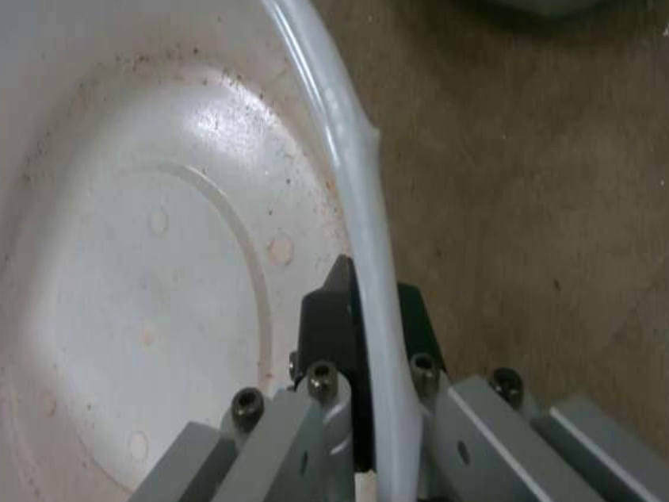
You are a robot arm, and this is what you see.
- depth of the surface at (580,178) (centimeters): 61.8
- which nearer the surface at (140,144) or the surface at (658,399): surface at (140,144)
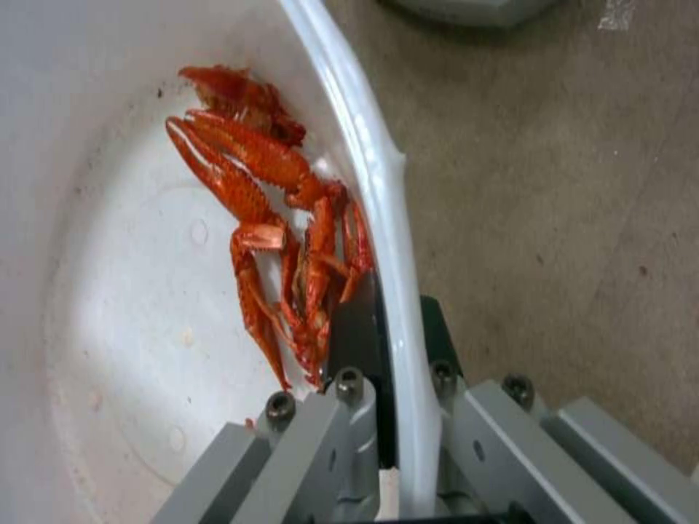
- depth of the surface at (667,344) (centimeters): 59.4
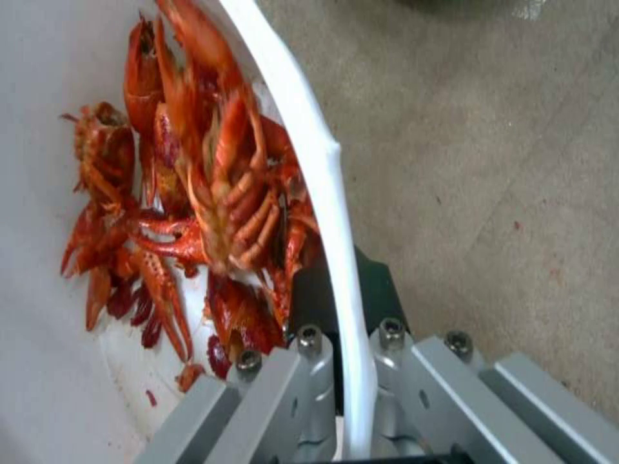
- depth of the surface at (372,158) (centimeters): 73.3
